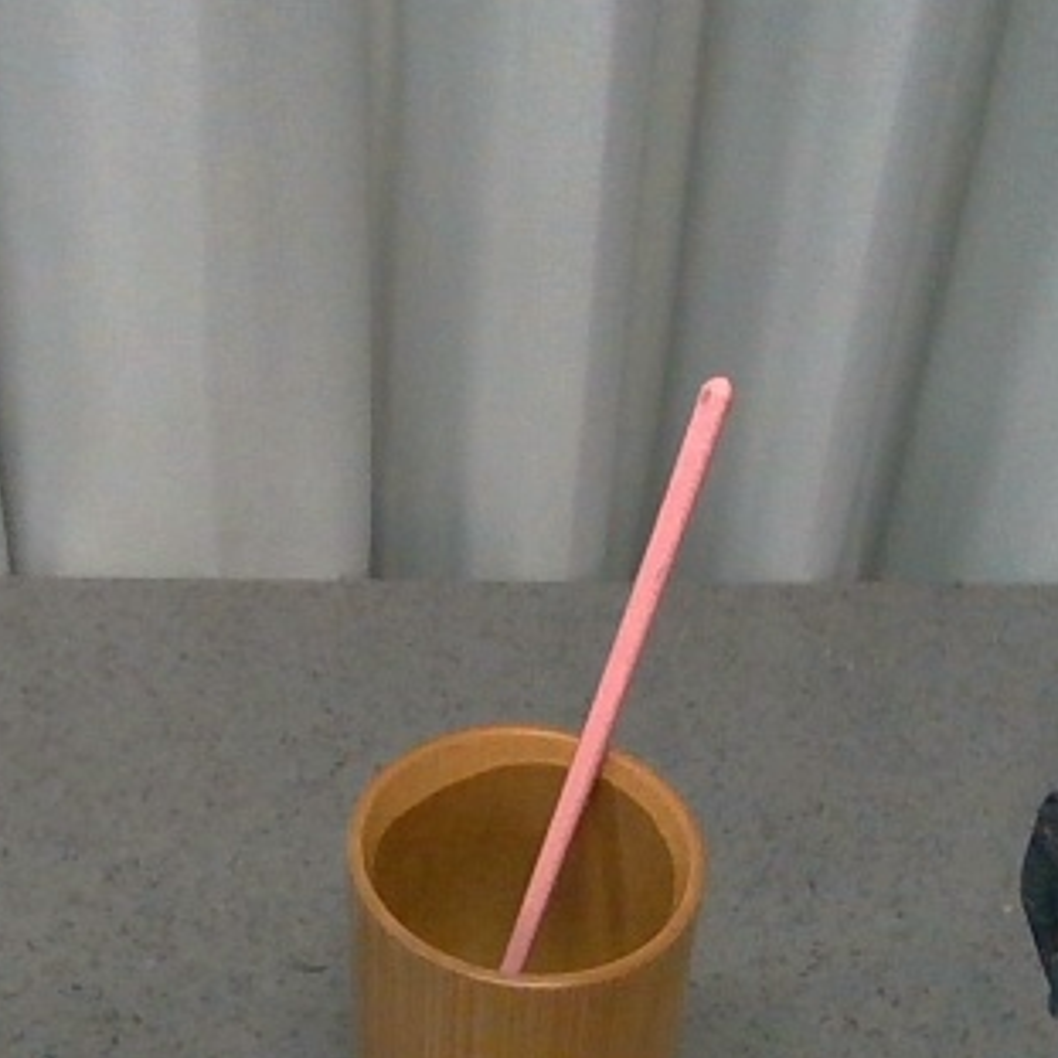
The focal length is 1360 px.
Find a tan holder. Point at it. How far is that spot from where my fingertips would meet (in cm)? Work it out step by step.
Where the fingertips would meet: at (437, 827), depth: about 10.0 cm
Tan holder: at (532, 1035), depth: about 28.2 cm
Ahead = object depth - fingertip depth = 28.2 - 10.0 = 18.2 cm
Right of the fingertips: about 3.4 cm
Down from the fingertips: about 8.5 cm
Total distance = sqrt(ahead^2 + right^2 + down^2) = sqrt(18.2^2 + 3.4^2 + 8.5^2) = 20.4 cm
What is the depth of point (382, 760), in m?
0.528
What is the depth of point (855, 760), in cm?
52.9
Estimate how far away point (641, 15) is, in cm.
51.7
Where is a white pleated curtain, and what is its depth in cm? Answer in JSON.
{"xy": [267, 100], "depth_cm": 52.0}
